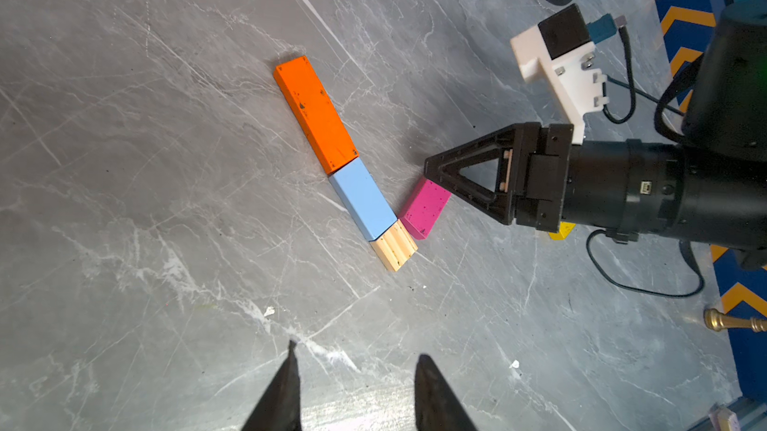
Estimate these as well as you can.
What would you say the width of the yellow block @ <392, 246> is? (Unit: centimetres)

I'd put it at 3.2 centimetres.

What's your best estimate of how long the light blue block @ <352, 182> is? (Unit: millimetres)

Looks like 60 millimetres.

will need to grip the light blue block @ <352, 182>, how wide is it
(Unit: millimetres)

It measures about 31 millimetres.

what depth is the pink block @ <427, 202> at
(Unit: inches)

Estimated at 11.4 inches.

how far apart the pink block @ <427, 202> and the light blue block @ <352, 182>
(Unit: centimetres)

It's about 7.7 centimetres.

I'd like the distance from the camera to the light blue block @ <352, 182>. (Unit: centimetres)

The light blue block @ <352, 182> sits about 25.5 centimetres away.

